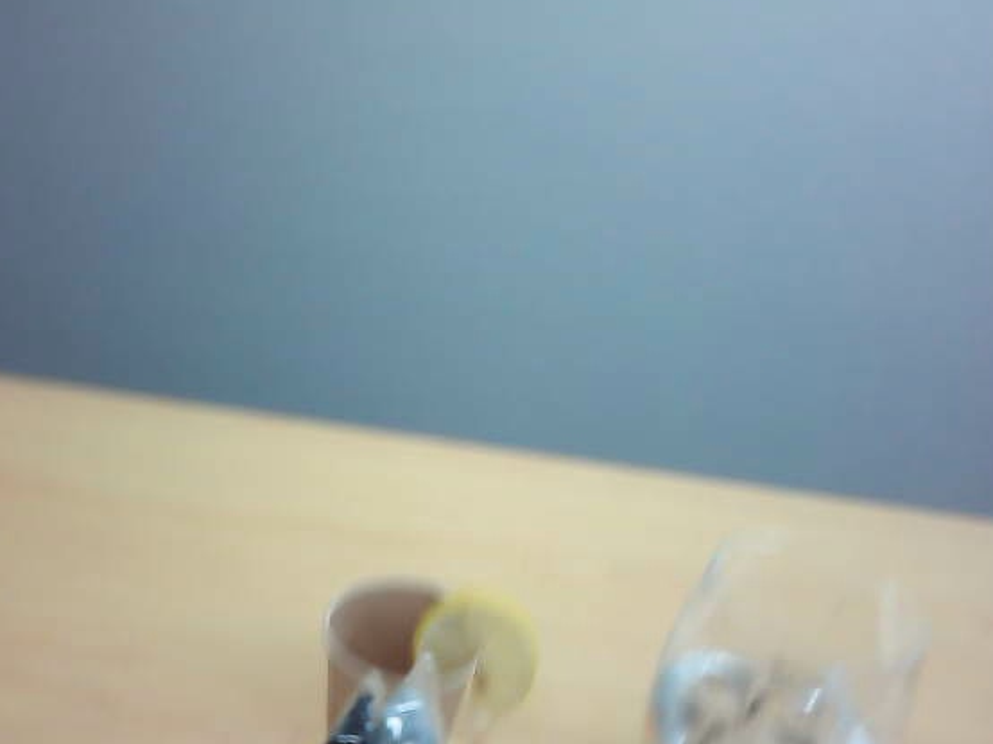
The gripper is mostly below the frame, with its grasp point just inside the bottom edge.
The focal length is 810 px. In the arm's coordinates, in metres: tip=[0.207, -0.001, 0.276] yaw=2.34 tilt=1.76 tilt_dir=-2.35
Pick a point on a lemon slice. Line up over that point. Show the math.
Lemon slice: pixel (474, 624)
Going straight down, the gripper lands: below the picture
Gap right in the picture ≈ 0.031 m
Gap up in the picture ≈ 0.245 m
Picture right, in the arm's axes = (cos(yaw), sin(yaw)) = (cos(2.34), sin(2.34)) = (-0.696, 0.718)
Picture up, in the arm's axes = (-sin(yaw), cos(yaw)) = (-0.718, -0.696)
Move = gap right × picture right + gap up × picture up = 0.031 × (-0.696, 0.718) + 0.245 × (-0.718, -0.696) = (-0.197, -0.148) m
Goal = tip + move = (0.207, -0.001) + (-0.197, -0.148) = (0.010, -0.149) m
Length of the move = √((-0.197)² + (-0.148)²) = 0.246 m
Lined up before the move (within 0.02 m)? 0.246 ≥ 0.02, so no
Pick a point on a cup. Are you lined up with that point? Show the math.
Cup: pixel (370, 621)
Going straight down, the gripper lands: below the picture
Gap right in the picture ≈ -0.018 m
Gap up in the picture ≈ 0.280 m
Picture right, in the arm's axes = (cos(yaw), sin(yaw)) = (cos(2.34), sin(2.34)) = (-0.696, 0.718)
Picture up, in the arm's axes = (-sin(yaw), cos(yaw)) = (-0.718, -0.696)
Move = gap right × picture right + gap up × picture up = -0.018 × (-0.696, 0.718) + 0.280 × (-0.718, -0.696) = (-0.189, -0.208) m
Goal = tip + move = (0.207, -0.001) + (-0.189, -0.208) = (0.018, -0.209) m
Length of the move = √((-0.189)² + (-0.208)²) = 0.281 m
Lined up (within 0.02 m)? 0.281 ≥ 0.02, so no
